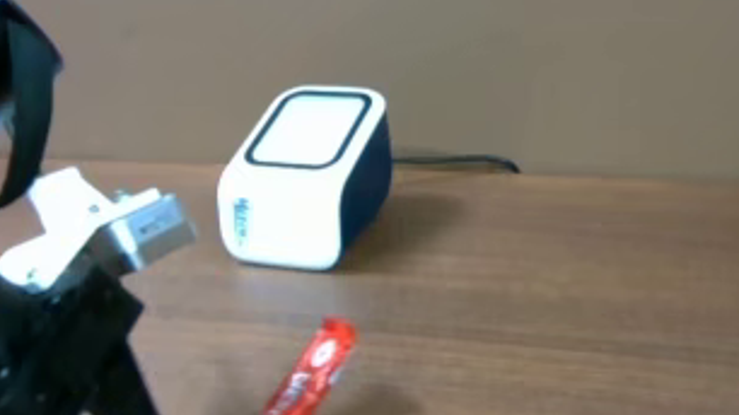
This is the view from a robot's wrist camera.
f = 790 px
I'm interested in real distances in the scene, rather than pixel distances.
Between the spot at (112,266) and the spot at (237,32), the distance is 14.2 inches.
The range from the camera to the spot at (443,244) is 21.1 inches.
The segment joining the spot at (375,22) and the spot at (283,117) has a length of 4.5 inches.
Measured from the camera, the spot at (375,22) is 24.3 inches away.
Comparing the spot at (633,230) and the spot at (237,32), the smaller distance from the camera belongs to the spot at (633,230).
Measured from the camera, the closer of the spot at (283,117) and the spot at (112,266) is the spot at (112,266).
